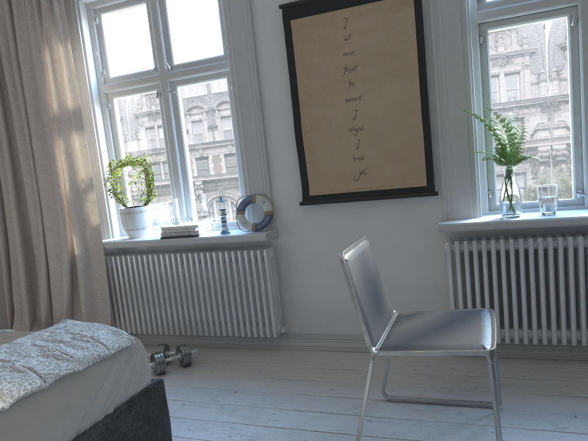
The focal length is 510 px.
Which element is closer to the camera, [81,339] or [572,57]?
[81,339]

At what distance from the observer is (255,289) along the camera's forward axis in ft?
10.1

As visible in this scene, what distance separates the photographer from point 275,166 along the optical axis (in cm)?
306

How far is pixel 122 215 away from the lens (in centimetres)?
338

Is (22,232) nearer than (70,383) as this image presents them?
No

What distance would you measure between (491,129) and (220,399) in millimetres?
1902

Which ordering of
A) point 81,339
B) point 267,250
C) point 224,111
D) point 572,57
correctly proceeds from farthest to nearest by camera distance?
point 224,111
point 267,250
point 572,57
point 81,339

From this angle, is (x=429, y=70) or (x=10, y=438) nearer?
(x=10, y=438)

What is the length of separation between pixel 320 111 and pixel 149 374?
5.46 feet

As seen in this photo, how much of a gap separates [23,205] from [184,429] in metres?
2.13

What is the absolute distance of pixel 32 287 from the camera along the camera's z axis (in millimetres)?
3547

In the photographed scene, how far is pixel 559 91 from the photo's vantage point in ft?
8.48

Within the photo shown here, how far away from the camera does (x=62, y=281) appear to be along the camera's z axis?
133 inches

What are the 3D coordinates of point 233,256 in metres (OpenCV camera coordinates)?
(-0.37, 0.16, 3.09)

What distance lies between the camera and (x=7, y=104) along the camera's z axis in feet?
11.4

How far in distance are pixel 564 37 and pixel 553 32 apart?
0.18ft

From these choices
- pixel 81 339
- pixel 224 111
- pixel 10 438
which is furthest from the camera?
pixel 224 111

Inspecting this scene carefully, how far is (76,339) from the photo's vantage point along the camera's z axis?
6.04ft

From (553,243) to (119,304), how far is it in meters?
2.67

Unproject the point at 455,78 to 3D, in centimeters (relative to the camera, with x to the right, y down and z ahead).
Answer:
(83, -78, 262)

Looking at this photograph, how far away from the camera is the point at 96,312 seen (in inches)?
136

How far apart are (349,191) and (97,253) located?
5.70 ft

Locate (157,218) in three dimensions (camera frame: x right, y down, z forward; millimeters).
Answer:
(-955, -80, 3564)
